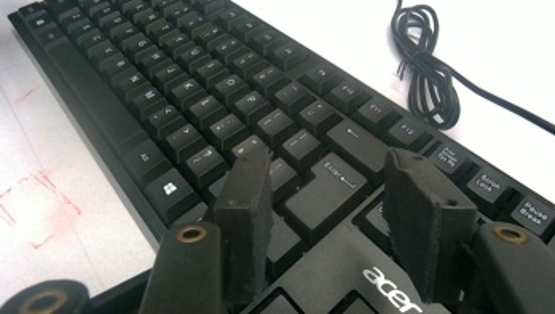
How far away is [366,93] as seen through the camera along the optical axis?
0.177m

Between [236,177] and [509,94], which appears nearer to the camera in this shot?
[236,177]

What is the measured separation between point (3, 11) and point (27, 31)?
3.01 inches

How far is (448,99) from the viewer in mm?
170

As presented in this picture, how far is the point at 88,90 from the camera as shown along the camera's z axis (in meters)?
0.201

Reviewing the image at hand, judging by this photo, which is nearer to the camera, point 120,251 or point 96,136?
point 120,251

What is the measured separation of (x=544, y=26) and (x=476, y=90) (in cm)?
14.4

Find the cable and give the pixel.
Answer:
[431, 86]

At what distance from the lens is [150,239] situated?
16.0cm

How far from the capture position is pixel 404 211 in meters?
0.084

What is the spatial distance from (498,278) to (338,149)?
10.4 cm

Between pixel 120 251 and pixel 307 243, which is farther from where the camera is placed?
pixel 120 251

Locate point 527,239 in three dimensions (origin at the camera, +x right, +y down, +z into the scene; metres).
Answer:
(0.048, 0.016, 0.064)

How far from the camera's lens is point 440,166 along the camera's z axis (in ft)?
0.474

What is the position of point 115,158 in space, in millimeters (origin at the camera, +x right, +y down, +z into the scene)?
(-78, 1, 173)

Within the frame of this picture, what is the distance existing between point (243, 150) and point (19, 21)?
0.719 ft

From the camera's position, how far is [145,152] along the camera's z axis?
16.7 centimetres

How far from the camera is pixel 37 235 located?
16.7 centimetres
